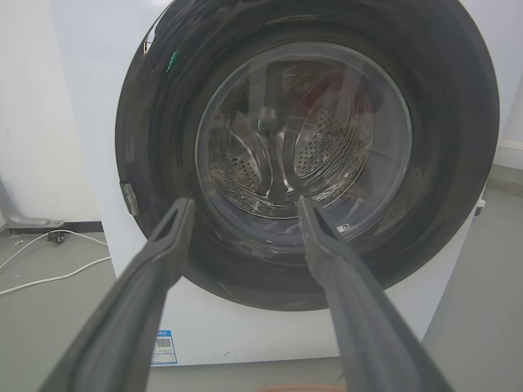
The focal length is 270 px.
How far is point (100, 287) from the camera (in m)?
0.824
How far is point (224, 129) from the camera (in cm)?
39.6
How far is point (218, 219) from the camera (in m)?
0.430
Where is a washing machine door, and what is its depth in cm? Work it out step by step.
Position in the image: (160, 135)
Edges: (116, 155), (493, 155)
Size in the image = 493 - 116 = 377 px
Physical size: about 48.8 cm
Distance = focal length * physical size / size in the image = 270 * 48.8 / 377 = 34.9 cm
